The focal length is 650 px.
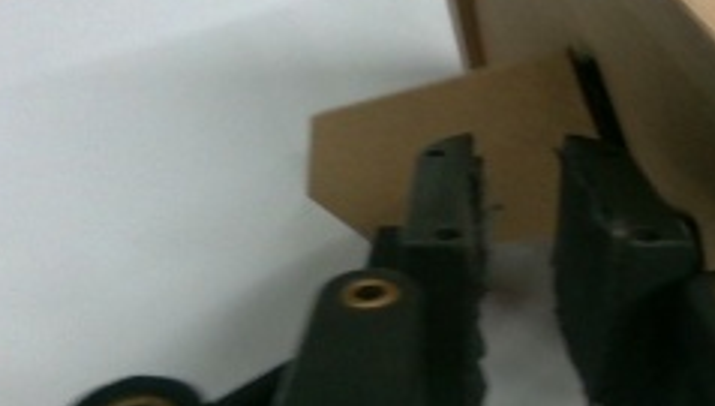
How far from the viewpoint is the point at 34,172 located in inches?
6.93

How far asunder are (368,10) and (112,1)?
8.0cm

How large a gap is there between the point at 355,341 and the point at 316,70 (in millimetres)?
149

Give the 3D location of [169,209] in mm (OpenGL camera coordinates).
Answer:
(-46, -1, -173)

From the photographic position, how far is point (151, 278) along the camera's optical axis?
0.162 metres

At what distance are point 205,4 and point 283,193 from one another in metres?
0.076

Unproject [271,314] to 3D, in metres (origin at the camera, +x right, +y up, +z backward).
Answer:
(-0.019, -0.026, -0.159)

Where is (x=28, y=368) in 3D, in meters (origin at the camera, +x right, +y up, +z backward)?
(-0.067, -0.034, -0.149)

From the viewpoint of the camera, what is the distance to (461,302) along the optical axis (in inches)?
3.17

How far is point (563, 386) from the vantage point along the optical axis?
153 mm

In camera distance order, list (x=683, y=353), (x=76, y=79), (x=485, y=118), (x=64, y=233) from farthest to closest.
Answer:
(x=76, y=79), (x=64, y=233), (x=485, y=118), (x=683, y=353)

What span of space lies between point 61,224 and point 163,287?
3.1 centimetres

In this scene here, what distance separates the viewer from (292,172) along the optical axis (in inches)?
7.20

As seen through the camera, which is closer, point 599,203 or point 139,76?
point 599,203

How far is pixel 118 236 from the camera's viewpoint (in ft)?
0.550

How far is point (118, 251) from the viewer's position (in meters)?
0.166

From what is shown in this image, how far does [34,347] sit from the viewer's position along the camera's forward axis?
0.496 feet

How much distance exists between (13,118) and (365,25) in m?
0.105

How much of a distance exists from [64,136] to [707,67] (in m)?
0.162

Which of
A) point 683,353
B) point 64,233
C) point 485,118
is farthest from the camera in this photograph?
point 64,233

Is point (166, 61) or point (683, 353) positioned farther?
point (166, 61)

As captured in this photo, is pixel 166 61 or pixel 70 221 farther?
pixel 166 61

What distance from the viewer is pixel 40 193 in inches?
6.81
